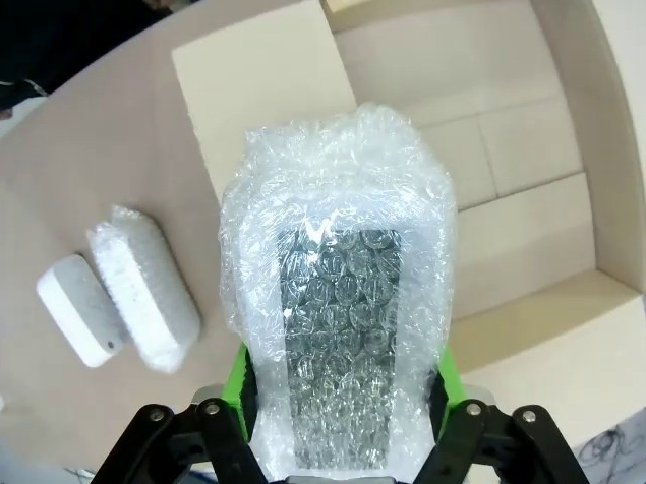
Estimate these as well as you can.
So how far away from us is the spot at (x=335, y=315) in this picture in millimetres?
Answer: Roughly 114 millimetres
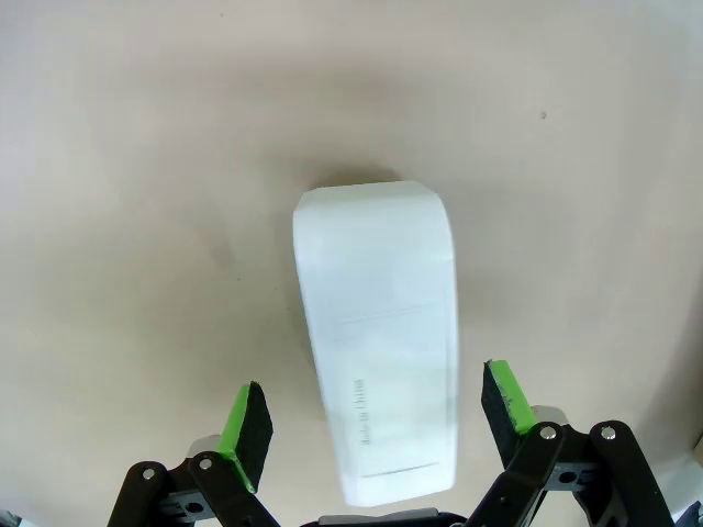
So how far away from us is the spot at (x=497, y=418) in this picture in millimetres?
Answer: Roughly 117 millimetres
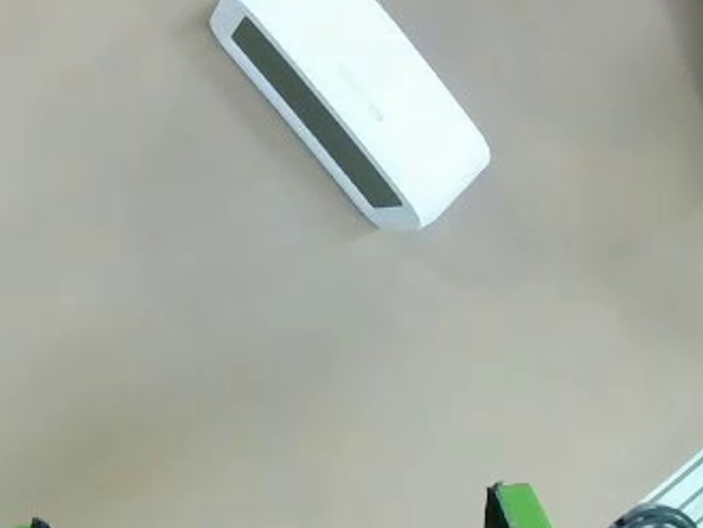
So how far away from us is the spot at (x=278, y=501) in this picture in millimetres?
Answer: Roughly 391 millimetres
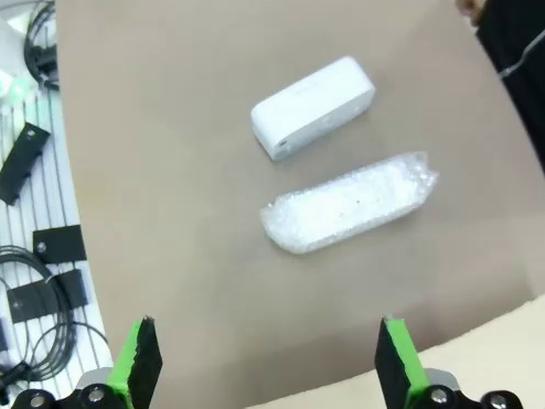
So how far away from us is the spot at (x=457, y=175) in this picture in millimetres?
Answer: Roughly 460 millimetres
